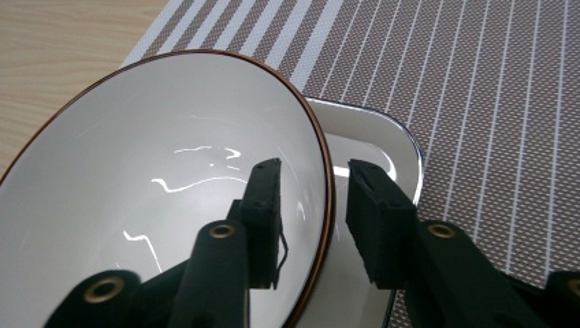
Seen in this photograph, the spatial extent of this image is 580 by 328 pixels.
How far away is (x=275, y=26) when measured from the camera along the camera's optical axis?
0.211 metres

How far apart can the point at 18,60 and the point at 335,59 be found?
28.4 centimetres

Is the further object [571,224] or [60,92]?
[60,92]

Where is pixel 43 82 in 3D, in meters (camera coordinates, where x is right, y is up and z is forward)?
(-0.202, 0.067, 0.242)

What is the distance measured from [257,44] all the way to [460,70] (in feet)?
0.419

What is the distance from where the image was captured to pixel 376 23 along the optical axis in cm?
19.1

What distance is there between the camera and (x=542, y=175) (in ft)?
0.424

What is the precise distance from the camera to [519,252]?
0.388ft

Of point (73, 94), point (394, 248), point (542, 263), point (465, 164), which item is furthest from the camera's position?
point (73, 94)

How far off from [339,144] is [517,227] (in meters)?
0.084

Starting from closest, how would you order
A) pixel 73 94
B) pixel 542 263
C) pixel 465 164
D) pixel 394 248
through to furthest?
pixel 394 248 < pixel 542 263 < pixel 465 164 < pixel 73 94

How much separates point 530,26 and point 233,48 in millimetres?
180

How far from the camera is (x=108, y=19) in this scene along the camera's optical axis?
26.4cm

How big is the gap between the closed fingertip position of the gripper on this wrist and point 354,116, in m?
0.049

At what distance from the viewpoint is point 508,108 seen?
14.6cm

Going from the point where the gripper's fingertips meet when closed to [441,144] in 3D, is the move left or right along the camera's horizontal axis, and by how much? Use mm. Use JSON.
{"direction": "right", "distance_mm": 66}

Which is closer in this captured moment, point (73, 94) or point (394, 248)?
point (394, 248)

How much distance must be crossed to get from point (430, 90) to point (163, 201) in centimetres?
14.9

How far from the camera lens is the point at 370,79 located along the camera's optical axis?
0.564ft

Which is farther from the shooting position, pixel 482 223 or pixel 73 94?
pixel 73 94

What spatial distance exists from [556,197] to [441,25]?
4.50 inches

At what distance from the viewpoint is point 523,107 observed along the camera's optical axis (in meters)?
0.145

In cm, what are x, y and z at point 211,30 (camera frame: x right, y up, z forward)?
(-5.9, 10.1, 22.5)

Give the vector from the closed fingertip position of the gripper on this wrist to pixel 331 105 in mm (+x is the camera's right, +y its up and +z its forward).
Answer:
(12, 35, 35)

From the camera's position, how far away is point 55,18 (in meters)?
0.285

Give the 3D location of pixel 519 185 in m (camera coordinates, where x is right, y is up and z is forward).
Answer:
(0.101, -0.009, 0.129)

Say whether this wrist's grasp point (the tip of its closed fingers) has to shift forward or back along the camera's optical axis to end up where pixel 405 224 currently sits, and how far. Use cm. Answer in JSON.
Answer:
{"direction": "back", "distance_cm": 4.3}
